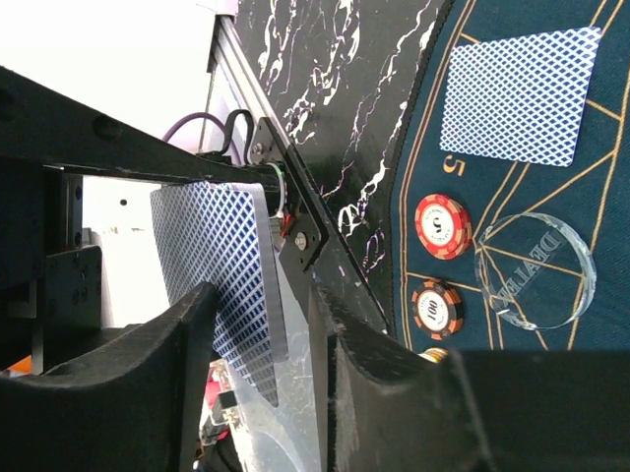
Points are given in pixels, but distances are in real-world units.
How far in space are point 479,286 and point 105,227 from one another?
1.085 feet

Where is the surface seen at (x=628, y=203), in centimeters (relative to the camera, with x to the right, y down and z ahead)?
(13.9, -1.5, 19.9)

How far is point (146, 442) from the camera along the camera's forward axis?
6.7cm

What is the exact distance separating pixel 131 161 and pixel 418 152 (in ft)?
0.712

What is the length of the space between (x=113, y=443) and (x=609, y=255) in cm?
22.4

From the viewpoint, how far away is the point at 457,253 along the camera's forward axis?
28.0 centimetres

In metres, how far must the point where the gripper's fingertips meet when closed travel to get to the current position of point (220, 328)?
0.021

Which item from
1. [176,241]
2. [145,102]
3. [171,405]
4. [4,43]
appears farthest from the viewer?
[145,102]

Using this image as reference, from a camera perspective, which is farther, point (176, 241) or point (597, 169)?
point (597, 169)

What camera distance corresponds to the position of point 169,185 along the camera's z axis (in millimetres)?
162

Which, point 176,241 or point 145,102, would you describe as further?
point 145,102

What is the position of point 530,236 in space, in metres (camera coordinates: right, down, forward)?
(0.114, 0.000, 0.237)

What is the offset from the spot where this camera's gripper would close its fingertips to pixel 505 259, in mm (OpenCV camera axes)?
(127, -6, 103)

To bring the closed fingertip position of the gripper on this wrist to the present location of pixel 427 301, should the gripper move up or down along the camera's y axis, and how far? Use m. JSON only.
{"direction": "down", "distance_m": 0.026}

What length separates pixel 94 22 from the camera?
1.838ft

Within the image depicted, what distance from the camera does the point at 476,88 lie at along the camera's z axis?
261 millimetres

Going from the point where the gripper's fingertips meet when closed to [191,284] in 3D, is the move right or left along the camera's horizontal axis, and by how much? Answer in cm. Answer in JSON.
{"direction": "left", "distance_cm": 3.0}

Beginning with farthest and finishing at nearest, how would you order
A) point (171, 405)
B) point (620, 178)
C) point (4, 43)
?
point (4, 43), point (620, 178), point (171, 405)

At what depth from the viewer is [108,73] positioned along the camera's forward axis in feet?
2.054

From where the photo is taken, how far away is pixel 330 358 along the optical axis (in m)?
0.088

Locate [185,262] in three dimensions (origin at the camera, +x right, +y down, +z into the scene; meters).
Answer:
(-0.051, 0.010, 0.165)

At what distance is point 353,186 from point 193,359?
303mm

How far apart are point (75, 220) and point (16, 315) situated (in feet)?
0.159

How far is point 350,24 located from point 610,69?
0.222 meters

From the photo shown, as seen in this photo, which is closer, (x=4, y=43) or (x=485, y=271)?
(x=485, y=271)

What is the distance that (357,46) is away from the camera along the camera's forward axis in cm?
36.4

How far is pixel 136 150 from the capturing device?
13.8cm
